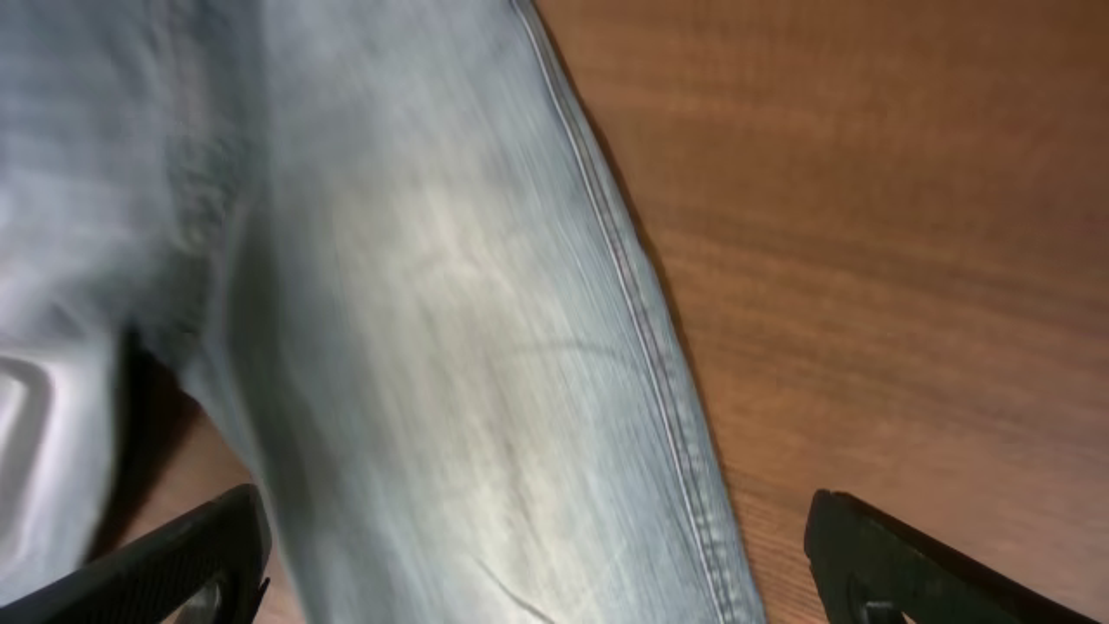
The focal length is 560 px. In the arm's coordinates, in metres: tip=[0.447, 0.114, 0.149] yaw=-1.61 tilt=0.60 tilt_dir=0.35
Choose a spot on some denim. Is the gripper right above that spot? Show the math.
Denim: at (309, 196)
Going straight down, the gripper lands at: (642, 431)
Offset right in the picture ≈ -0.184 m
Offset up in the picture ≈ 0.123 m
Picture right, in the arm's axes = (cos(yaw), sin(yaw)) = (cos(-1.61), sin(-1.61)) = (-0.039, -0.999)
Picture up, in the arm's axes = (-sin(yaw), cos(yaw)) = (0.999, -0.039)
Move = offset right · picture right + offset up · picture up = -0.184 · (-0.039, -0.999) + 0.123 · (0.999, -0.039) = (0.130, 0.179) m
Goal = tip + move = (0.447, 0.114) + (0.130, 0.179) = (0.577, 0.293) m
Length of the move = √(0.130² + 0.179²) = 0.221 m
Lined up (within 0.02 m)? 0.221 ≥ 0.02, so no
